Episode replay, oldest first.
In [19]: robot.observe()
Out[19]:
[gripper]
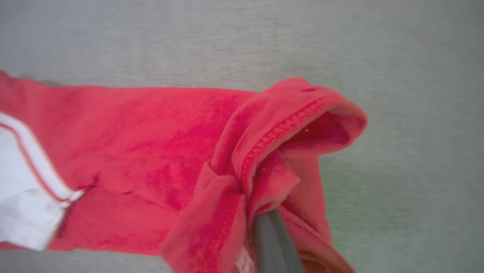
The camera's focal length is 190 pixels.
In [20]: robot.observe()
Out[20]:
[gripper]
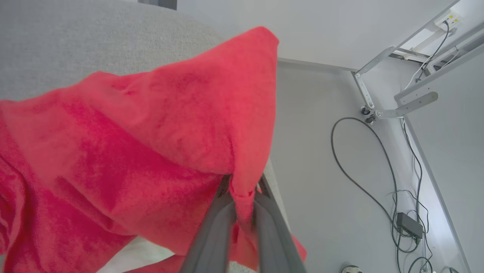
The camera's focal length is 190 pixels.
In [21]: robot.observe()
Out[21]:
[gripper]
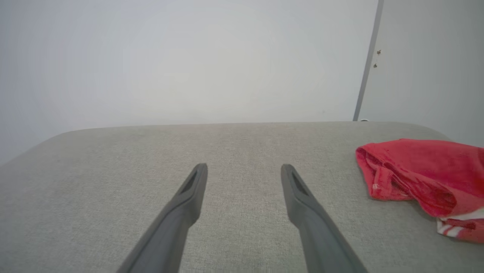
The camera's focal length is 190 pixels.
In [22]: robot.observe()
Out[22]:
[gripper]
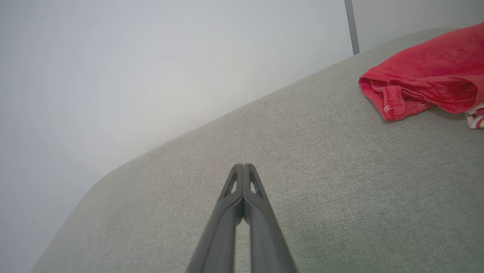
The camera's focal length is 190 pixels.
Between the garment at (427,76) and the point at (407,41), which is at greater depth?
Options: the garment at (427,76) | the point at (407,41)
the point at (407,41)
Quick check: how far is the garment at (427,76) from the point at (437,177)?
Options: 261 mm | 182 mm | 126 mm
126 mm
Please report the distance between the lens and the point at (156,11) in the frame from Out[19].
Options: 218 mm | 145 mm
218 mm
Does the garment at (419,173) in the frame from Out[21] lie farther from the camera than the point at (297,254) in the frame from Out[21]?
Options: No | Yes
Yes
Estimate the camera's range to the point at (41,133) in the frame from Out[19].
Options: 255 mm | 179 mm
179 mm
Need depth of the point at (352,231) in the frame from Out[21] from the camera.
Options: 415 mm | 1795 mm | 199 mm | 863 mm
199 mm
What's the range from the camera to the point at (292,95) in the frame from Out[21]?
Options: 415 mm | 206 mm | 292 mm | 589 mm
589 mm
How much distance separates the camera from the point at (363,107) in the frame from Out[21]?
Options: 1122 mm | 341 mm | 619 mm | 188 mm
619 mm
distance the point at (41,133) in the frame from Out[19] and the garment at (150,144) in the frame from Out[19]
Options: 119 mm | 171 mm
119 mm
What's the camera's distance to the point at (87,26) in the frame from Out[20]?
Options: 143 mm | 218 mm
218 mm
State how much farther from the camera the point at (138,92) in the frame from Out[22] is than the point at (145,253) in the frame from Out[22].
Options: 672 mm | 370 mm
370 mm
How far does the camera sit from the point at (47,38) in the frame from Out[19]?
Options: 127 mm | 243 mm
243 mm
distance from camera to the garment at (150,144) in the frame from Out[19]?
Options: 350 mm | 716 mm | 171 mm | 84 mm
171 mm
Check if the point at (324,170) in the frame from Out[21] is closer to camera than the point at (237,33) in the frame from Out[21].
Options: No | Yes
Yes
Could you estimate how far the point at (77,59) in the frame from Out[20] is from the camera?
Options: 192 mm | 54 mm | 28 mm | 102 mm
192 mm
